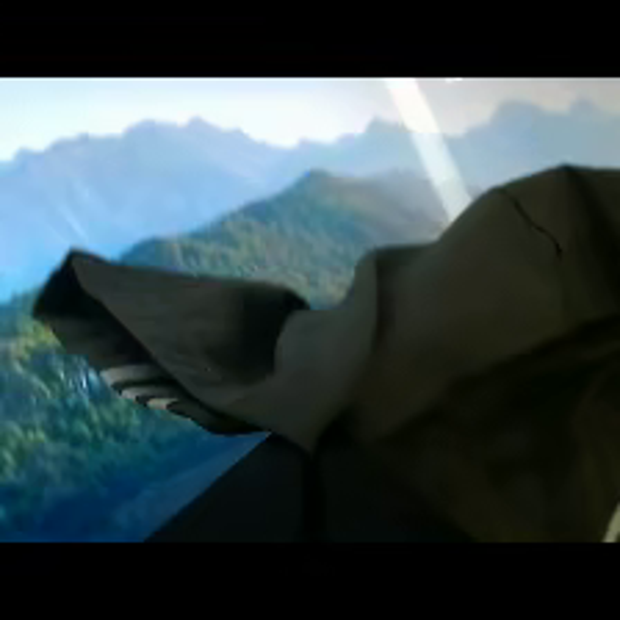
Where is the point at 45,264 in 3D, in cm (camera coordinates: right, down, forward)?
(-13.9, -3.2, 38.0)

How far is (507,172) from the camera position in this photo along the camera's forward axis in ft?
1.714

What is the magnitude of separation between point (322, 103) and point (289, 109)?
0.028m

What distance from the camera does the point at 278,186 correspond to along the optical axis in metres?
0.447

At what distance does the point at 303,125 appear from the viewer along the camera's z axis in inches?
18.50

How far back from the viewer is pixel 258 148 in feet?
1.483

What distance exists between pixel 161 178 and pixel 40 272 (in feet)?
0.321

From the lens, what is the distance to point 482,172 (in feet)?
1.682

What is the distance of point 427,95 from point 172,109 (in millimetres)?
205

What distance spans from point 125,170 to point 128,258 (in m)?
0.061

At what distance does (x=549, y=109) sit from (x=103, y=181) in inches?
14.96

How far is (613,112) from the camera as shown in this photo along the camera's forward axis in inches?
23.20

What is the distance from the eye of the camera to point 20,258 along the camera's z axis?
37.6cm

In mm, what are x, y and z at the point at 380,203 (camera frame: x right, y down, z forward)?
(65, -83, 470)

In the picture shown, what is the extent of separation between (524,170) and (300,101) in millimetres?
191

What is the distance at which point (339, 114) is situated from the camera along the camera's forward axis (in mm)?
484

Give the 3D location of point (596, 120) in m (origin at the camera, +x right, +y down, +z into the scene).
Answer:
(0.267, -0.175, 0.579)

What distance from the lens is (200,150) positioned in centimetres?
43.7
